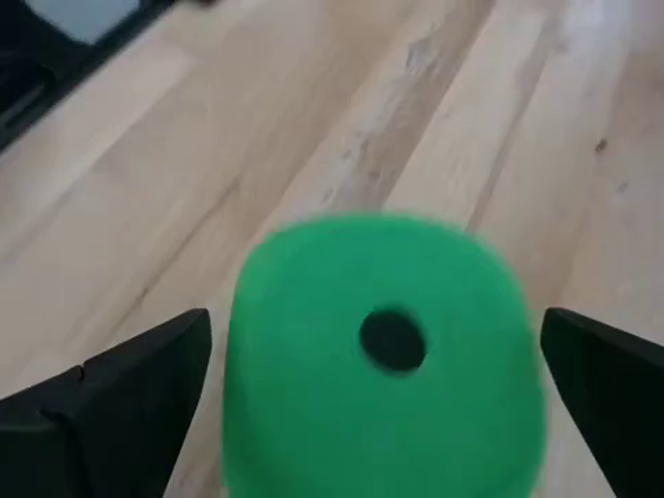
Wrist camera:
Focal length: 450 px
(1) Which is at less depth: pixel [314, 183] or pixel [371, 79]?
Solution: Pixel [314, 183]
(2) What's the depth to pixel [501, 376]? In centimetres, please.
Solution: ~11.3 cm
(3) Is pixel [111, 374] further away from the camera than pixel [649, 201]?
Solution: No
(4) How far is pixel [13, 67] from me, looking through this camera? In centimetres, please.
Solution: ~22.8 cm
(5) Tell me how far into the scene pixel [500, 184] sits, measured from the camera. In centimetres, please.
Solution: ~23.2 cm
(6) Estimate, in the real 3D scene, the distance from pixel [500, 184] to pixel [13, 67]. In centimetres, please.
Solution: ~25.7 cm
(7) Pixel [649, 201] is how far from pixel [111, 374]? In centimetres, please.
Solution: ~26.1 cm
